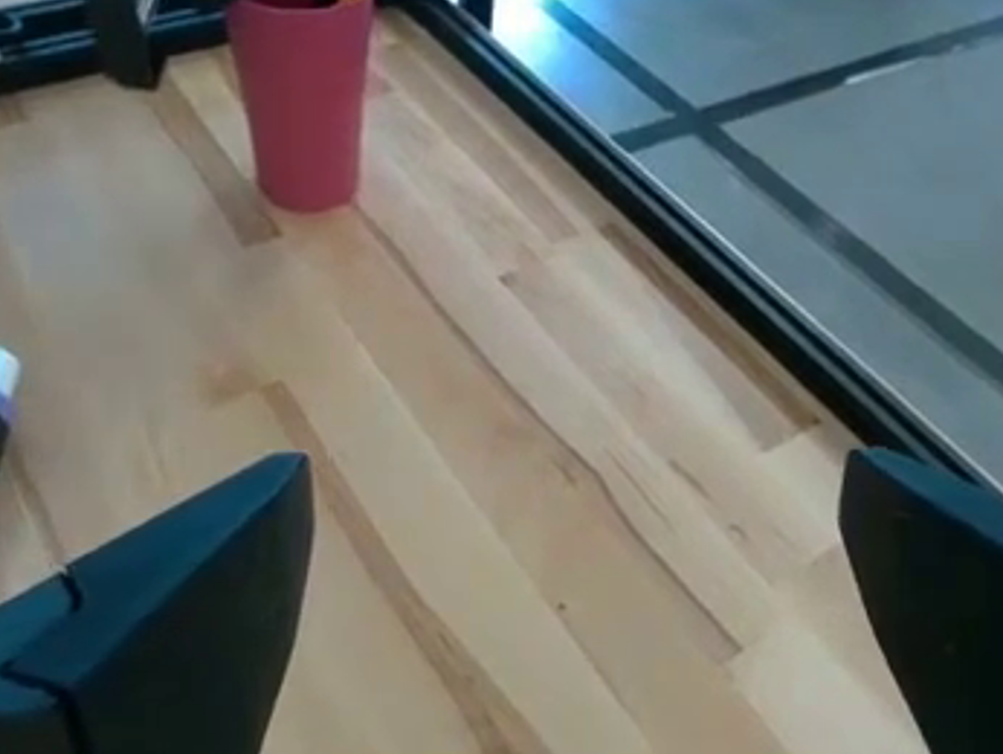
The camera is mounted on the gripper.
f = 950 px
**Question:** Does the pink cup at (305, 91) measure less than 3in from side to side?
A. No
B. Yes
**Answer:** B

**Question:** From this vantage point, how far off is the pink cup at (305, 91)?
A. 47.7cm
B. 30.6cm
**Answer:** A

